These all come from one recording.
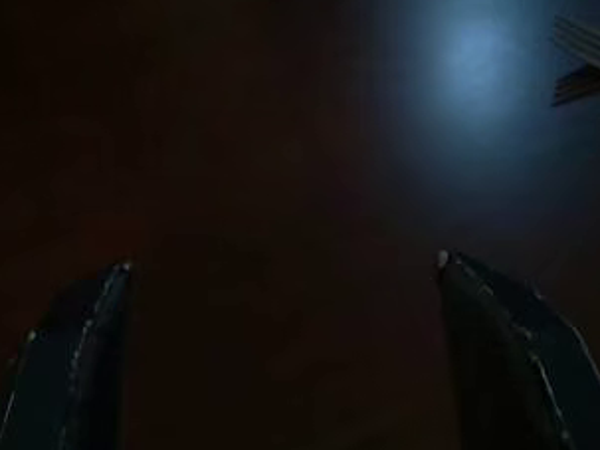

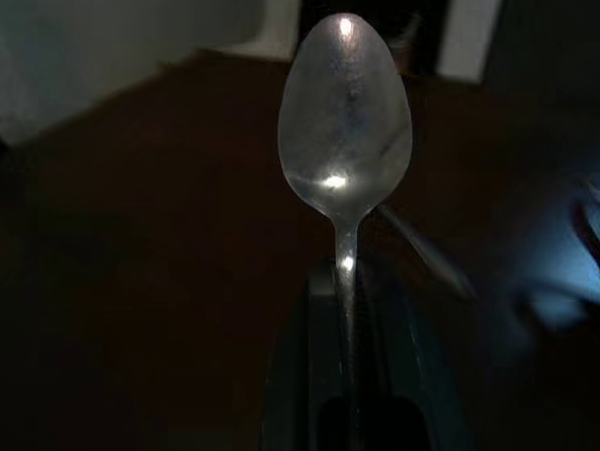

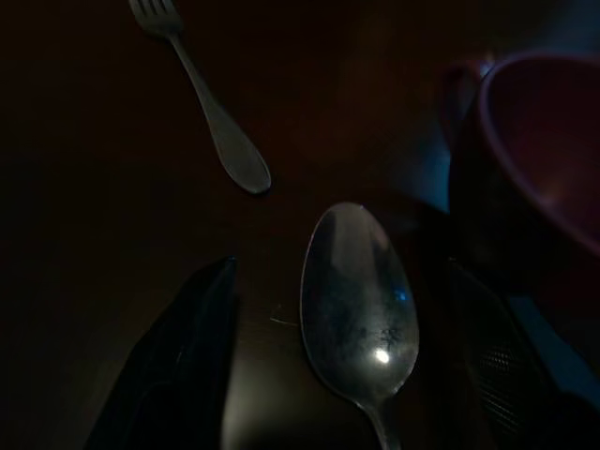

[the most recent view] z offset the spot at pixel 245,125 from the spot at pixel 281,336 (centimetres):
4.2
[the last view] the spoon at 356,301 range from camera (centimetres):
14.1
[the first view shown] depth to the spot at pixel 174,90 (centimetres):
36.7
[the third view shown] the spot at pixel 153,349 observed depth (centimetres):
7.2
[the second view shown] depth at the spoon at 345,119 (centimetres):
11.3
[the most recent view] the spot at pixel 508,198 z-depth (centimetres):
10.0
